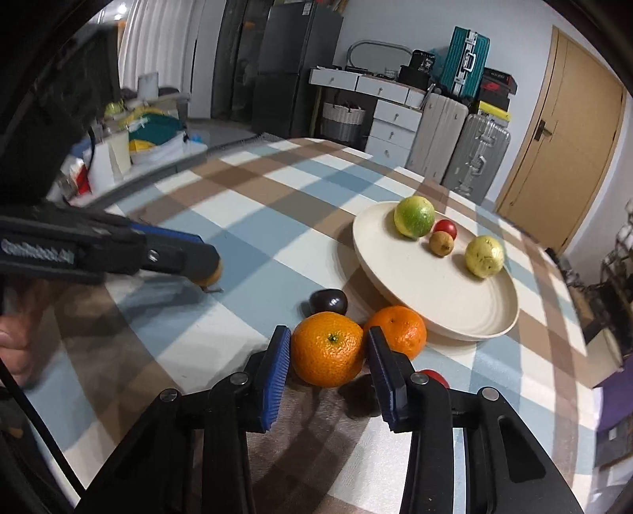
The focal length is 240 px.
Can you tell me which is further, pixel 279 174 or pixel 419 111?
pixel 419 111

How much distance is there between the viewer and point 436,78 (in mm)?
1210

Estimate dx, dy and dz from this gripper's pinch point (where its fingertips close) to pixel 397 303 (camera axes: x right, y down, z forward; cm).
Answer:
(4.9, -1.5, 3.9)

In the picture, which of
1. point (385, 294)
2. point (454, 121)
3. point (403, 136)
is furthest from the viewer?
point (403, 136)

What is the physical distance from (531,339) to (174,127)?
0.975m

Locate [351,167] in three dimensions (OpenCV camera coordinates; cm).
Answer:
(4.4, -19.8, 42.3)

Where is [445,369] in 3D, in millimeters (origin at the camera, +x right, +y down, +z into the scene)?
(89, 73, 160)

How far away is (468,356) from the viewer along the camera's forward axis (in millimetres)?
171

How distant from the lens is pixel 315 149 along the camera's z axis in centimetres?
47.3

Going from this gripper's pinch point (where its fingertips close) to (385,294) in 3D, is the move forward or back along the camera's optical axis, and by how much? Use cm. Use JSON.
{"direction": "forward", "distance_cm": 4.7}

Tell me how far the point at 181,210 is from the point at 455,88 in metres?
1.835

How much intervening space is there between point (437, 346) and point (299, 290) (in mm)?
120

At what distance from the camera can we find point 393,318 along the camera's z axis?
0.479 ft

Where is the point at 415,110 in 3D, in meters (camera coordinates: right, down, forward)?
(0.619, -1.161, 1.362)

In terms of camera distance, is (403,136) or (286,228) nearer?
(286,228)

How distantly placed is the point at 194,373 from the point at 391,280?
0.174 m

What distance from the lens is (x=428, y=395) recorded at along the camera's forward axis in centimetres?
6.6

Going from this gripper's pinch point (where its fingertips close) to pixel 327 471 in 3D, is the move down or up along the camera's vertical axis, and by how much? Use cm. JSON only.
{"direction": "down", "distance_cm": 7.1}

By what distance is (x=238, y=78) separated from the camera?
73.02 inches

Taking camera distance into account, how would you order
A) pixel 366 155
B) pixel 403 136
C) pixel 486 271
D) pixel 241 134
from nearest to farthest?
pixel 486 271 < pixel 366 155 < pixel 403 136 < pixel 241 134

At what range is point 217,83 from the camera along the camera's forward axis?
1.956m

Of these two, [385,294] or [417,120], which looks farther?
[417,120]

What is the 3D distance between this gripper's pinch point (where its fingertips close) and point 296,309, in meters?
0.054

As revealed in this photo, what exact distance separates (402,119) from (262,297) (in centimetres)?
180.3

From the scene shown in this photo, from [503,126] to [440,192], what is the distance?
1530 mm

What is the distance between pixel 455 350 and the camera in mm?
174

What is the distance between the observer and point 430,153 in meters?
1.491
